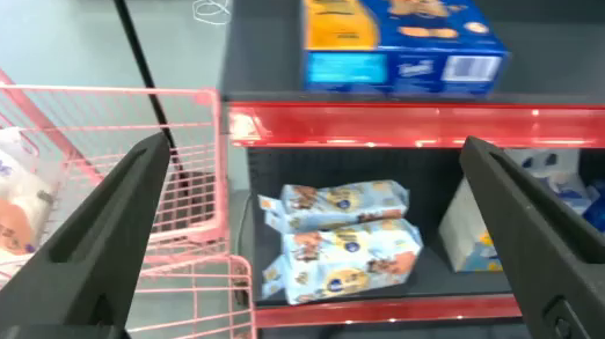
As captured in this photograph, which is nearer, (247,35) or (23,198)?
(247,35)

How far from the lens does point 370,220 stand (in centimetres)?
67.0

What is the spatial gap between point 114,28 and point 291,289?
83.27 inches

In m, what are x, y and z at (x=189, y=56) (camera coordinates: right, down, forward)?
(-0.602, -0.598, 1.998)

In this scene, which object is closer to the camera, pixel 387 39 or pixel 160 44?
pixel 387 39

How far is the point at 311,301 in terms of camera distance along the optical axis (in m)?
0.655

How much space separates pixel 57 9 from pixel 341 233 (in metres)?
2.502

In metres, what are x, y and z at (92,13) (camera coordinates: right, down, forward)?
(-1.270, -0.941, 2.245)

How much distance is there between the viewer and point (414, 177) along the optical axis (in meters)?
0.856

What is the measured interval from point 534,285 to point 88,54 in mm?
2334

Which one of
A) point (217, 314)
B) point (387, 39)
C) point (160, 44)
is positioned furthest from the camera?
point (160, 44)

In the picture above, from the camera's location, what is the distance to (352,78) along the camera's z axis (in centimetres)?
32.3

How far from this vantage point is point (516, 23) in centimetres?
46.0

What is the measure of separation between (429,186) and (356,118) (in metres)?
0.553

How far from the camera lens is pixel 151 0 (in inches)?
92.85

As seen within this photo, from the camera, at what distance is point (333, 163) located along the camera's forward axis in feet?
2.787

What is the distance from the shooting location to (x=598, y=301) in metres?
0.075

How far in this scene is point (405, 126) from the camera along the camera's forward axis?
1.136 ft

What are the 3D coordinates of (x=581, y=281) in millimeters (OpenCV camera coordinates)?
(55, 22, 79)

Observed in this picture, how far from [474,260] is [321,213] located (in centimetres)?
27.5

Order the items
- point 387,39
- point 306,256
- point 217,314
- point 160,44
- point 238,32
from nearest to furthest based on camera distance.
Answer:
point 387,39 → point 238,32 → point 306,256 → point 217,314 → point 160,44

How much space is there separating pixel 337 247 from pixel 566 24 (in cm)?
41.4

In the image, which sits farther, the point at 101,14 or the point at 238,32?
the point at 101,14
